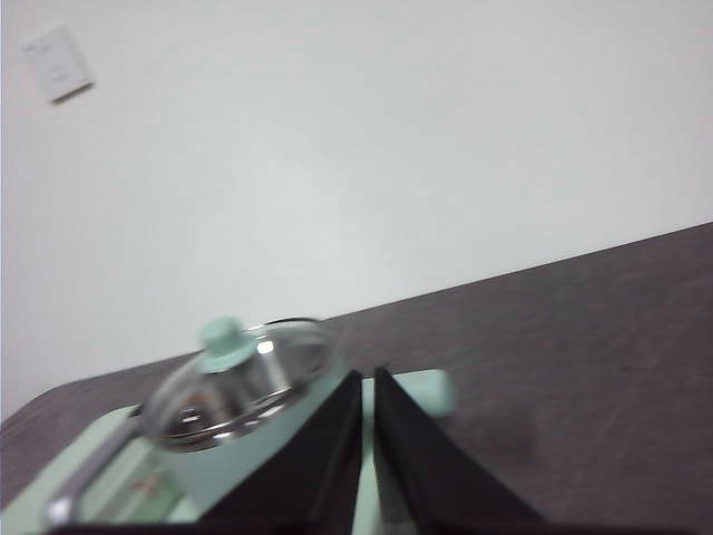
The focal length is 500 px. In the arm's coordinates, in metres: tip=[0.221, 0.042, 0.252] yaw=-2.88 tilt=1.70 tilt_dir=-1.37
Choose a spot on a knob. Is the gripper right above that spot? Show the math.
Knob: pixel (228, 342)
Spot straight below the gripper: below the picture
Offset right in the picture ~ -0.124 m
Offset up in the picture ~ 0.239 m
Picture right, in the arm's axes = (cos(yaw), sin(yaw)) = (cos(-2.88), sin(-2.88)) = (-0.966, -0.259)
Picture up, in the arm's axes = (-sin(yaw), cos(yaw)) = (0.259, -0.966)
Move = offset right * picture right + offset up * picture up = -0.124 * (-0.966, -0.259) + 0.239 * (0.259, -0.966) = (0.182, -0.199) m
Target = tip + move = (0.221, 0.042) + (0.182, -0.199) = (0.403, -0.157) m
Distance to move = sqrt(0.182**2 + (-0.199)**2) = 0.270 m
Lined up (within 0.02 m)? 0.270 >= 0.02, so no
